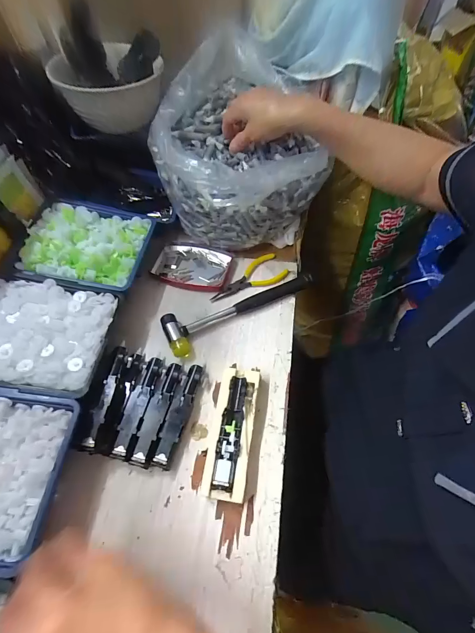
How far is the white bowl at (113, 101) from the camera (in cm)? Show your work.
Edge pixels: (45, 69), (163, 69)
Actual span across the line of sight ≈ 18.2 cm
Span in the image = 163 − 45 = 118 px
Focal length ≈ 300 px
Distance = focal length × actual span ÷ span in the image = 300 × 18.2 ÷ 118 = 46.3 cm
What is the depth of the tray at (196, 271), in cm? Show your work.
Edge pixels: (155, 261), (228, 277)
Actual span across the line of sight ≈ 11.9 cm
Span in the image = √((228 − 155)² + (277 − 261)²) = 75 px
Distance = focal length × actual span ÷ span in the image = 300 × 11.9 ÷ 75 = 47.6 cm
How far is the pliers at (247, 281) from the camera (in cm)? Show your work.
Edge pixels: (211, 298), (289, 271)
Actual span across the line of sight ≈ 12.9 cm
Span in the image = √((289 − 211)² + (298 − 271)²) = 83 px
Distance = focal length × actual span ÷ span in the image = 300 × 12.9 ÷ 83 = 46.6 cm
